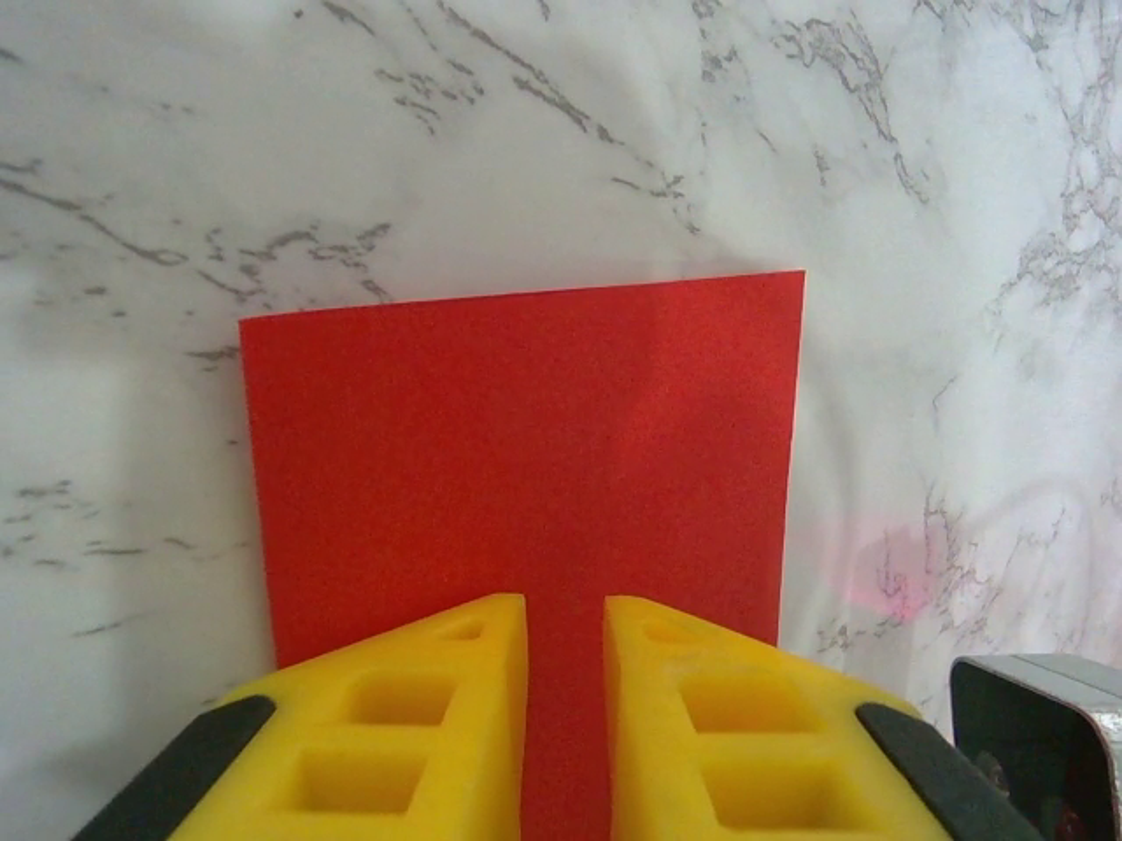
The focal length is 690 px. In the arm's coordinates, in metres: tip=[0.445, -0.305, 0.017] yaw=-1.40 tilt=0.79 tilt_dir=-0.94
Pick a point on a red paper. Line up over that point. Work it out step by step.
Red paper: pixel (563, 447)
Going straight down, the gripper lands at: (549, 622)
Gap right in the picture ≈ 0.002 m
Gap up in the picture ≈ 0.025 m
Picture right, in the arm's axes = (cos(yaw), sin(yaw)) = (cos(-1.40), sin(-1.40)) = (0.170, -0.985)
Picture up, in the arm's axes = (-sin(yaw), cos(yaw)) = (0.985, 0.170)
Move = gap right × picture right + gap up × picture up = 0.002 × (0.170, -0.985) + 0.025 × (0.985, 0.170) = (0.025, 0.002) m
Goal = tip + move = (0.445, -0.305) + (0.025, 0.002) = (0.470, -0.303) m
Distance to move = √(0.025² + 0.002²) = 0.025 m
Already lined up (within 0.02 m)? 0.025 ≥ 0.02, so no
